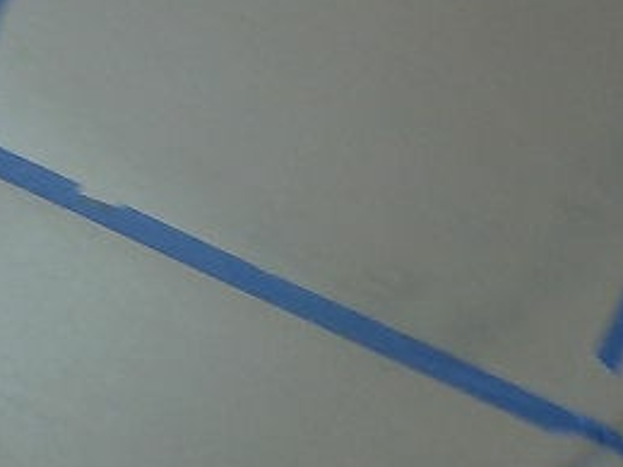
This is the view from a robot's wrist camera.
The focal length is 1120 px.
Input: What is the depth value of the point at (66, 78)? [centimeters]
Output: 38.8 centimetres
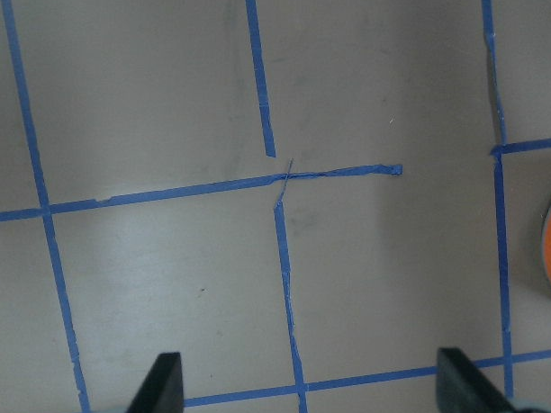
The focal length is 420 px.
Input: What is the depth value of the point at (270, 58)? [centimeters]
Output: 43.0 centimetres
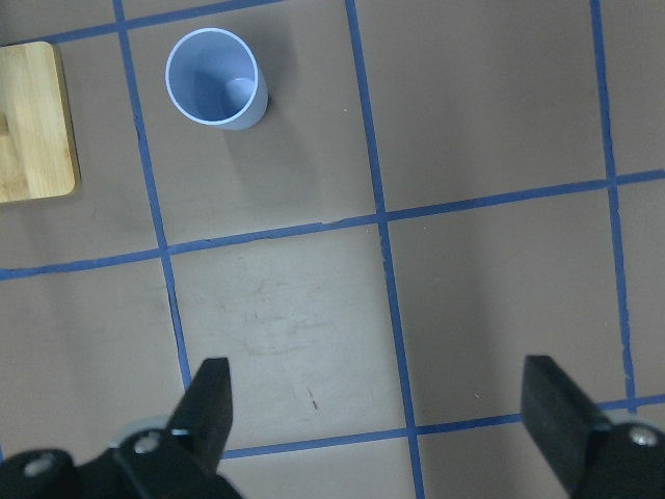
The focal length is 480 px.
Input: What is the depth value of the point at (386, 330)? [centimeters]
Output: 51.7 centimetres
